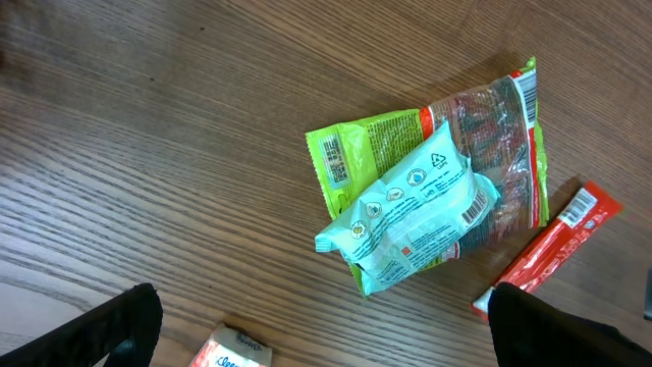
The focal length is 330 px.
Suppose the frame gets spun around a half turn. Would the green packet at (357,148) then be to the left or right of the barcode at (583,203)? -> right
If the gripper were lined up over the green packet at (357,148) but meant to reach the barcode, which way should it shift in the image, right or left? -> right
